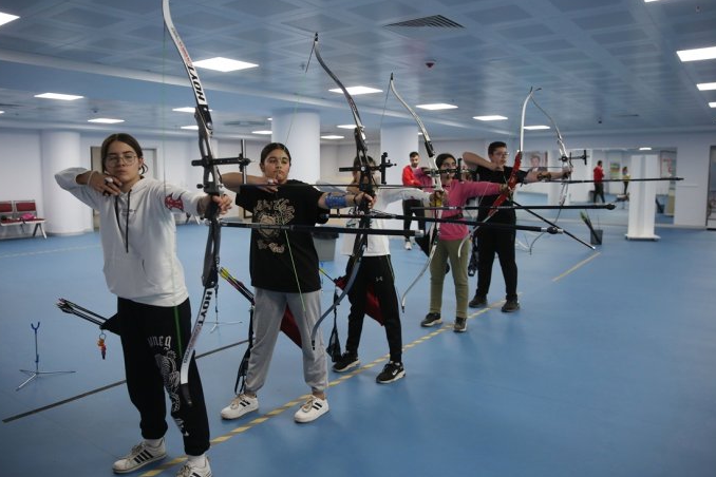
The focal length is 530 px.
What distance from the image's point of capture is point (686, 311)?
489cm

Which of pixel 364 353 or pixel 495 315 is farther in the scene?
pixel 495 315

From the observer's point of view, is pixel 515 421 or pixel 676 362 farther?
pixel 676 362

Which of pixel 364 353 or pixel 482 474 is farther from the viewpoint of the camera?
pixel 364 353

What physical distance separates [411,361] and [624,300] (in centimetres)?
296

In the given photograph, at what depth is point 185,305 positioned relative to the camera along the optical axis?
213 cm

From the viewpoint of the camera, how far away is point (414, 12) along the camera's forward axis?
3.81 m

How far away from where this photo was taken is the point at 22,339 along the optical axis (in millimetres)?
4155

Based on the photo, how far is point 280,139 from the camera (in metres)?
8.69

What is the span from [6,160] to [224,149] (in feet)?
18.7

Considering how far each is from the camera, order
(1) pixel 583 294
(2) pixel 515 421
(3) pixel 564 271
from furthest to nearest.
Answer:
(3) pixel 564 271
(1) pixel 583 294
(2) pixel 515 421

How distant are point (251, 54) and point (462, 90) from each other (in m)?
3.42

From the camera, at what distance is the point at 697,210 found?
12.9 metres

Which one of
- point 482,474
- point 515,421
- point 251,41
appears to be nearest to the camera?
point 482,474

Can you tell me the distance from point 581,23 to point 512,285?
2305 millimetres

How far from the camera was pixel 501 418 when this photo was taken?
2.74 metres

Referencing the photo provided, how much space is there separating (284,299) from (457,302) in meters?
1.96

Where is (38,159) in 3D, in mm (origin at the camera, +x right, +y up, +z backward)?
(-7367, 1816, -12104)

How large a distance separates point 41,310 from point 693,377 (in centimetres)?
544

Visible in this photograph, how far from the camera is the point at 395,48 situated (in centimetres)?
487

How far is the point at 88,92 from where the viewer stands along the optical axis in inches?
272

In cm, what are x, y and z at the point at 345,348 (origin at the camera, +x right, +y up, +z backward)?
(-8, -75, -356)

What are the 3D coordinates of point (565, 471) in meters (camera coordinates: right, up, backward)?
(0.88, -0.99, -2.24)
